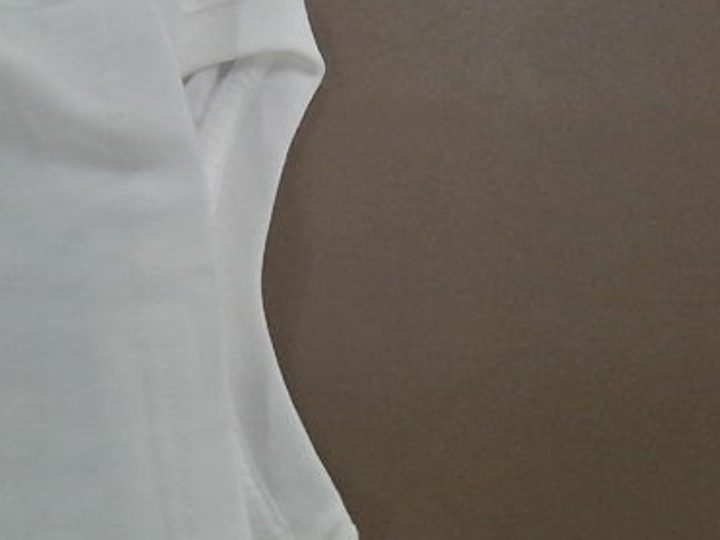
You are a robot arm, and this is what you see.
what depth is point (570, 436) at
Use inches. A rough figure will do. 11 in.
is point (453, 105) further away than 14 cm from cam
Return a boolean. True
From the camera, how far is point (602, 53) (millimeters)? 298 mm.
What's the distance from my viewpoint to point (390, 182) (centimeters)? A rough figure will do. 28 cm.
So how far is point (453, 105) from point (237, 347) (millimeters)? 104 mm.
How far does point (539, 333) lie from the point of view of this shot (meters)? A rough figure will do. 0.28 m.
